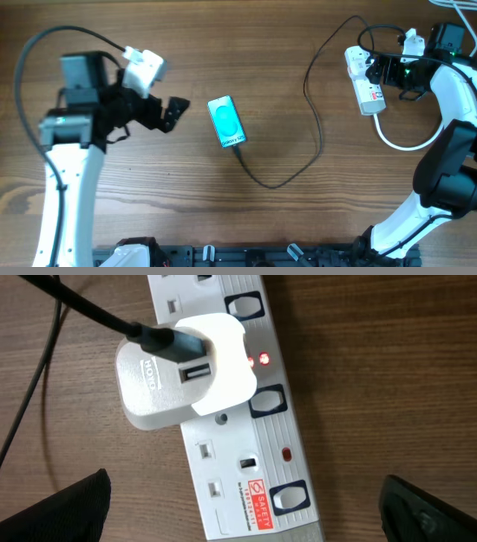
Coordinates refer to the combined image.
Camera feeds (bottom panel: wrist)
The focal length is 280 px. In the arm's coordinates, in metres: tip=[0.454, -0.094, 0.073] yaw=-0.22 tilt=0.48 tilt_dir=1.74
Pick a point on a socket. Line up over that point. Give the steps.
Socket: at (248, 446)
Going straight down, the gripper lands at: (267, 451)
Error right in the picture ~ -0.010 m
Error up in the picture ~ 0.002 m
Picture right, in the arm's axes = (cos(yaw), sin(yaw)) = (cos(-0.22), sin(-0.22)) = (0.976, -0.218)
Picture up, in the arm's axes = (-sin(yaw), cos(yaw)) = (0.218, 0.976)
Move = error right * picture right + error up * picture up = -0.010 * (0.976, -0.218) + 0.002 * (0.218, 0.976) = (-0.009, 0.004) m
Goal = tip + move = (0.454, -0.094) + (-0.009, 0.004) = (0.445, -0.090) m
Length of the move = sqrt((-0.009)**2 + 0.004**2) = 0.010 m
Already lined up (within 0.02 m)? 0.010 < 0.02, so yes
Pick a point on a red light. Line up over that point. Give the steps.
Red light: at (263, 361)
Going straight down, the gripper lands at: (267, 451)
Error right in the picture ~ -0.002 m
Error up in the picture ~ 0.049 m
Picture right, in the arm's axes = (cos(yaw), sin(yaw)) = (cos(-0.22), sin(-0.22)) = (0.976, -0.218)
Picture up, in the arm's axes = (-sin(yaw), cos(yaw)) = (0.218, 0.976)
Move = error right * picture right + error up * picture up = -0.002 * (0.976, -0.218) + 0.049 * (0.218, 0.976) = (0.009, 0.048) m
Goal = tip + move = (0.454, -0.094) + (0.009, 0.048) = (0.463, -0.046) m
Length of the move = sqrt(0.009**2 + 0.048**2) = 0.049 m
Already lined up (within 0.02 m)? 0.049 >= 0.02, so no
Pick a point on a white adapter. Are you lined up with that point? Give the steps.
White adapter: at (183, 369)
Going straight down, the gripper lands at: (267, 451)
Error right in the picture ~ -0.033 m
Error up in the picture ~ 0.042 m
Picture right, in the arm's axes = (cos(yaw), sin(yaw)) = (cos(-0.22), sin(-0.22)) = (0.976, -0.218)
Picture up, in the arm's axes = (-sin(yaw), cos(yaw)) = (0.218, 0.976)
Move = error right * picture right + error up * picture up = -0.033 * (0.976, -0.218) + 0.042 * (0.218, 0.976) = (-0.023, 0.048) m
Goal = tip + move = (0.454, -0.094) + (-0.023, 0.048) = (0.431, -0.046) m
Length of the move = sqrt((-0.023)**2 + 0.048**2) = 0.053 m
Lined up (within 0.02 m)? 0.053 >= 0.02, so no
